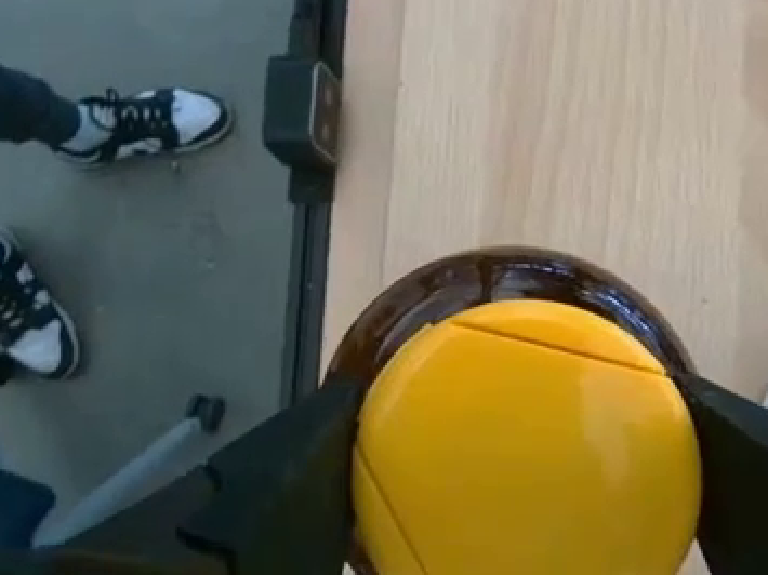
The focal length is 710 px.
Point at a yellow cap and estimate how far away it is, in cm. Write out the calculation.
Location: (528, 489)
Edge pixels: (353, 479), (699, 479)
Size in the image = 699 - 353 = 346 px
Real size ≈ 4.4 cm
Distance = focal length × real size / size in the image = 710 × 4.4 / 346 = 9.0 cm
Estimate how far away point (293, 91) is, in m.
0.34
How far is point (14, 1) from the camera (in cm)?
124.0
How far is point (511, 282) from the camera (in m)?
0.12
